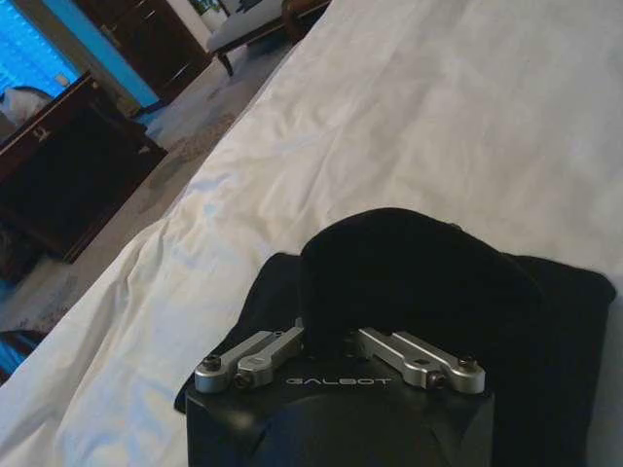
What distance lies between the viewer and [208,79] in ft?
13.820

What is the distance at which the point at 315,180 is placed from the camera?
0.469m

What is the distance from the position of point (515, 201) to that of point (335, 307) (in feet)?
0.727

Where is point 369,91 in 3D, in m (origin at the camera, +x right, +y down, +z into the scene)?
(0.086, -0.200, 0.525)

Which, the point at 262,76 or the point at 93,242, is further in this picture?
the point at 262,76

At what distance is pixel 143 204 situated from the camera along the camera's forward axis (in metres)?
2.807

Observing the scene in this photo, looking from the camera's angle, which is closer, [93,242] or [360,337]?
[360,337]

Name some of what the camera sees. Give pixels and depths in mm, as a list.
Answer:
- dark cloth (418, 282): 182 mm

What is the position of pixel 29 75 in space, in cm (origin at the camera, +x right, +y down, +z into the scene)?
(-282.3, -164.3, 384.2)

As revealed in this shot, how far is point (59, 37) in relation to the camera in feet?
12.994

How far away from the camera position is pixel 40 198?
2.718 m

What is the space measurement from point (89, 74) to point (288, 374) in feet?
10.869

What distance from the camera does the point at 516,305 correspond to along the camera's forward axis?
19.5cm

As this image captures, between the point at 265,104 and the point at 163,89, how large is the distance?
4388 millimetres

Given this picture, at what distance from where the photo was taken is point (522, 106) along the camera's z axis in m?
0.365

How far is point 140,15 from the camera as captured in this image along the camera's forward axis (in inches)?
166.97

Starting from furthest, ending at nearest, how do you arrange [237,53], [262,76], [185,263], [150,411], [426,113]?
[237,53] → [262,76] → [185,263] → [426,113] → [150,411]

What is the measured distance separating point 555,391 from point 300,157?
40.6cm
